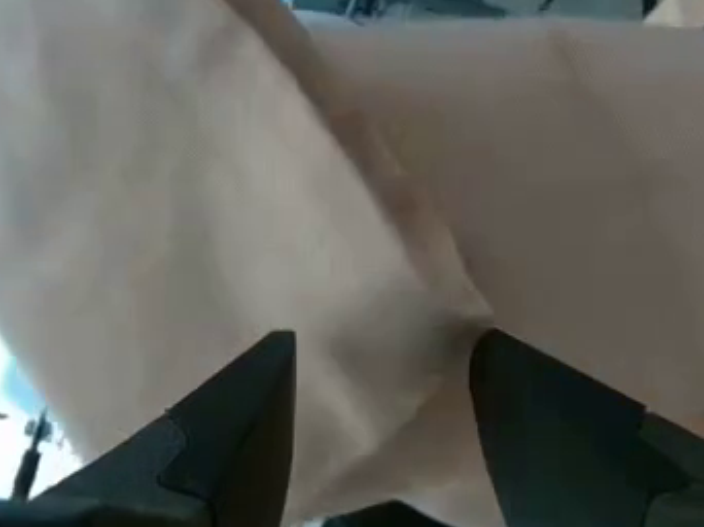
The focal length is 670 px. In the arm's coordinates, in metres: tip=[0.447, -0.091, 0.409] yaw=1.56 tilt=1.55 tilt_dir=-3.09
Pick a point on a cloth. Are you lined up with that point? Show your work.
Cloth: at (379, 346)
Where the gripper would land, going straight down: (395, 355)
Gap right in the image ≈ 0.000 m
Gap up in the image ≈ 0.001 m
Image right, in the arm's axes = (cos(yaw), sin(yaw)) = (cos(1.56), sin(1.56)) = (0.011, 1.000)
Image up, in the arm's axes = (-sin(yaw), cos(yaw)) = (-1.000, 0.011)
Move = gap right × image right + gap up × image up = 0.000 × (0.011, 1.000) + 0.001 × (-1.000, 0.011) = (-0.001, 0.000) m
New position = tip + move = (0.447, -0.091) + (-0.001, 0.000) = (0.446, -0.091) m
Length of the move = √((-0.001)² + 0.000²) = 0.001 m
Lined up (within 0.02 m)? 0.001 < 0.02, so yes
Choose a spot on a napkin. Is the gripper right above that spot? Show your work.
Napkin: at (83, 171)
Where the gripper would land, going straight down: (395, 355)
Gap right in the image ≈ 0.007 m (measured parallel to the ground, though from here the point appears left of the landing spot)
Gap up in the image ≈ 0.023 m
Image right, in the arm's axes = (cos(yaw), sin(yaw)) = (cos(1.56), sin(1.56)) = (0.011, 1.000)
Image up, in the arm's axes = (-sin(yaw), cos(yaw)) = (-1.000, 0.011)
Move = gap right × image right + gap up × image up = 0.007 × (0.011, 1.000) + 0.023 × (-1.000, 0.011) = (-0.023, 0.007) m
New position = tip + move = (0.447, -0.091) + (-0.023, 0.007) = (0.424, -0.084) m
Length of the move = √((-0.023)² + 0.007²) = 0.024 m
Lined up (within 0.02 m)? 0.024 ≥ 0.02, so no
